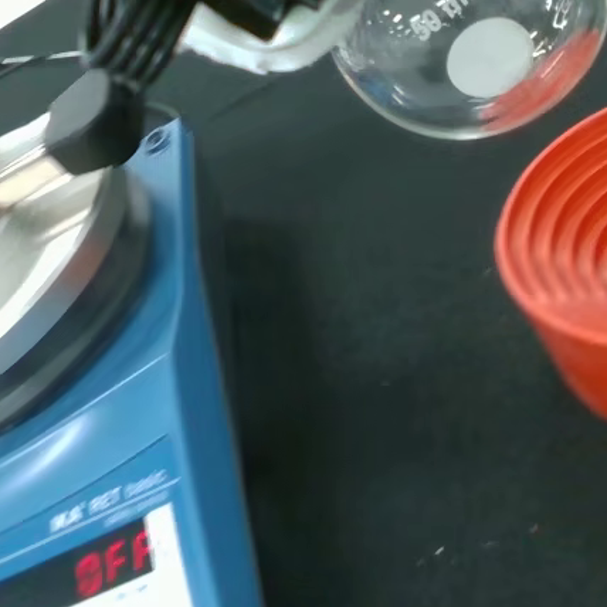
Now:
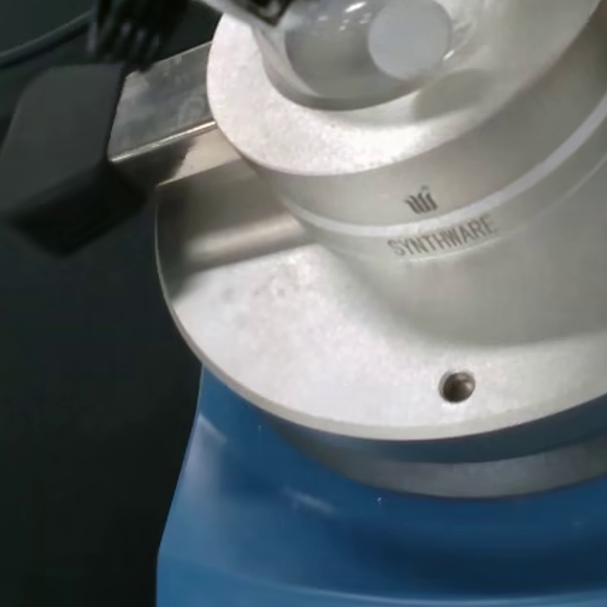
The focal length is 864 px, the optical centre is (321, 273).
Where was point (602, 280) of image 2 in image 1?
out of view
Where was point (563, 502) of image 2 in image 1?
[8, 435]
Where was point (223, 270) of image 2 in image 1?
out of view
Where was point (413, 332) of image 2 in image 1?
out of view
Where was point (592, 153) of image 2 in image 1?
out of view
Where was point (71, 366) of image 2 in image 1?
out of view
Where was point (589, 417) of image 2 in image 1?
out of view
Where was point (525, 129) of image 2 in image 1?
out of view
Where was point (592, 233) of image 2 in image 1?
out of view
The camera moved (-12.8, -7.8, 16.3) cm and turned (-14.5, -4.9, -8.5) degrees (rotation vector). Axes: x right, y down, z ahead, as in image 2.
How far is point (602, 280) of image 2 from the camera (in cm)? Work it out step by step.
Same point in image 1: out of view, so can't triangulate
Depth by eye ≈ 13.7 cm
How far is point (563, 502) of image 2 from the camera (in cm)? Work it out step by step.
Same point in image 1: (8, 435)
Lens distortion: small
Without the rotation = (8, 435) rotated by (14.5, 4.9, 8.5) degrees = (88, 173)
Parallax in x = 88 − 563 = -475 px
Pixels from centre = 88 − 321 = -233 px
Depth = (focal length × move right − pixels from centre × move ahead) / parallax = (864 × (-12.8) − (-233) × 16.3) / (-475) = (-11059.2 − (-3797.9)) / (-475) = -7261.3 / (-475) = 15.3 cm
